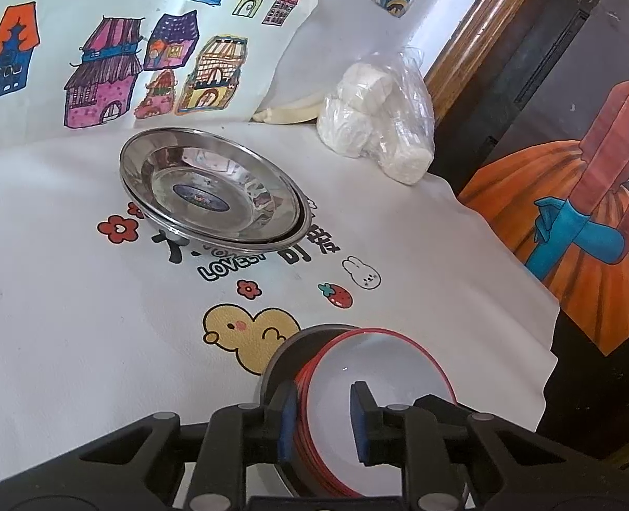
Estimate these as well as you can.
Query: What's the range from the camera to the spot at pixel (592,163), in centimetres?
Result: 73.0 cm
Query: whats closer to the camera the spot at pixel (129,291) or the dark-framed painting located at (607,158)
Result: the spot at pixel (129,291)
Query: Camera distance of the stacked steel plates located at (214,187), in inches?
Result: 13.5 in
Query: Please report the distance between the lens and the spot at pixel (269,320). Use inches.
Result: 10.5 in
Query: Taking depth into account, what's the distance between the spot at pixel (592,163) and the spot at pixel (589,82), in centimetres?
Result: 19.8 cm
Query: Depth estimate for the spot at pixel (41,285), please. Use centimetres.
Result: 19.5 cm
